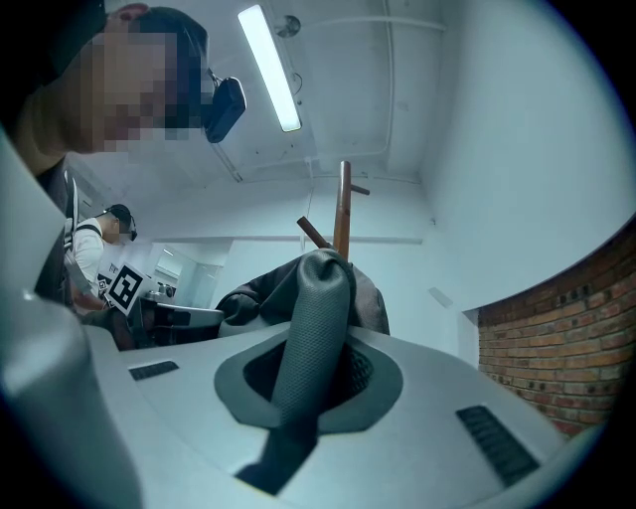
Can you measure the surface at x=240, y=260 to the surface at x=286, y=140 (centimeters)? 161.3 centimeters
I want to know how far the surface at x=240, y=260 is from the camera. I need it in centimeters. 159.0 centimeters
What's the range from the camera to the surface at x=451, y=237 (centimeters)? 100.1 centimeters
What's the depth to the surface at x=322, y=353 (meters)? 0.070 meters
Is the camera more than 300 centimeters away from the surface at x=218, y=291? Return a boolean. false
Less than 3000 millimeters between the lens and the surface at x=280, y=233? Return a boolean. true
